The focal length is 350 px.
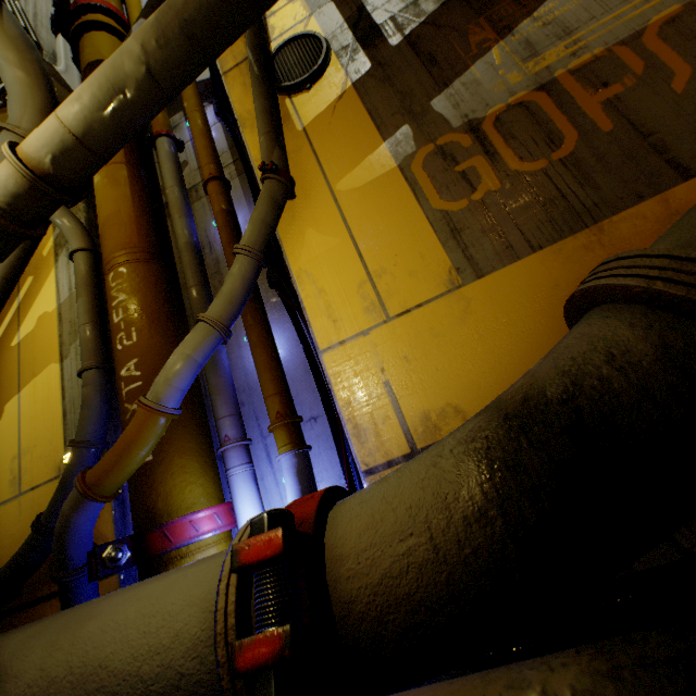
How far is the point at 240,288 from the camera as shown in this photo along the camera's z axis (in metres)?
3.03

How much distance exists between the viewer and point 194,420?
3.31m

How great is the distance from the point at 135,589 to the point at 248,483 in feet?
3.95

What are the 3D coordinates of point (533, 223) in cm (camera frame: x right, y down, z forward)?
(146, -98, 274)

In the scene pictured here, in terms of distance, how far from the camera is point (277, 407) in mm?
3068

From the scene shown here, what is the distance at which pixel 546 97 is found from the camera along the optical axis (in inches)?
117

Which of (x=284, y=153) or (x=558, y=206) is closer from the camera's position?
(x=558, y=206)

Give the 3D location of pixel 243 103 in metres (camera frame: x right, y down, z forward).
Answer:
(-1.26, -2.94, 4.18)

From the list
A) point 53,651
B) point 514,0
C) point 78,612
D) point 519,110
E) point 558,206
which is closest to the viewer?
point 53,651

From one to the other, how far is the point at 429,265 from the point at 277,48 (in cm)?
344

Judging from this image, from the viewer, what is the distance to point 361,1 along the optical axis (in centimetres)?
399

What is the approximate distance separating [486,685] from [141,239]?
455 cm

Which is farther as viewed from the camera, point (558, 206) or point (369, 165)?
point (369, 165)

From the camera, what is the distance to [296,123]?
3.82 metres

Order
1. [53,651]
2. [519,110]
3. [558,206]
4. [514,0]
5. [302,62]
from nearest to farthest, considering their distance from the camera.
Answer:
[53,651] → [558,206] → [519,110] → [514,0] → [302,62]

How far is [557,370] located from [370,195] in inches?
98.4

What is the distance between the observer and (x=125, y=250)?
380 cm

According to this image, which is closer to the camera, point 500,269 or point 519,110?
point 500,269

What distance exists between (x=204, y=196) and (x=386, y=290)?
10.4ft

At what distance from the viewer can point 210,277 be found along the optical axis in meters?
4.25

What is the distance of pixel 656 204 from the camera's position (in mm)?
2500

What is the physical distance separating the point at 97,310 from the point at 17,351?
1.53 m

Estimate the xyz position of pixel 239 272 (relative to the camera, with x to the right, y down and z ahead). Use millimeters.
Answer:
(-946, -661, 3043)
